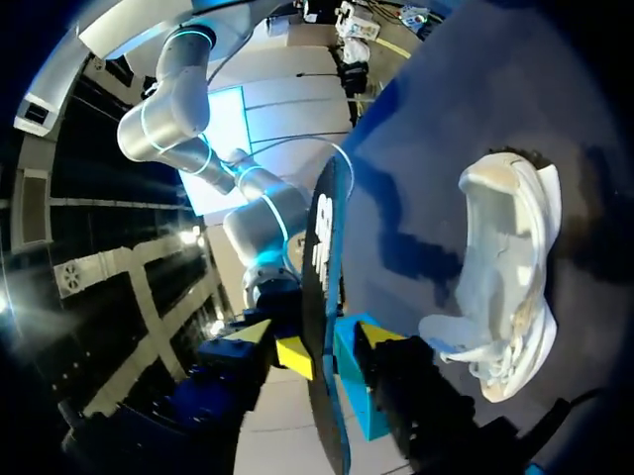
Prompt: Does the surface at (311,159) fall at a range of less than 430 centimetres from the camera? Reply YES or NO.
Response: YES

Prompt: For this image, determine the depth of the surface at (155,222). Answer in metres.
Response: Along the camera's viewing axis, the surface at (155,222) is 3.648 metres out.

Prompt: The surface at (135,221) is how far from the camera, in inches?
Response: The surface at (135,221) lies at roughly 118.9 inches from the camera.

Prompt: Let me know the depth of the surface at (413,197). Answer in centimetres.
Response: The surface at (413,197) appears at a camera distance of 37.6 centimetres.

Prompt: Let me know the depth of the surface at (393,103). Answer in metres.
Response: Looking through the camera, the surface at (393,103) is about 0.346 metres away.

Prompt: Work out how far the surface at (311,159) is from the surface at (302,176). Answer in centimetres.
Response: The surface at (302,176) lies at a distance from the surface at (311,159) of about 21.0 centimetres.

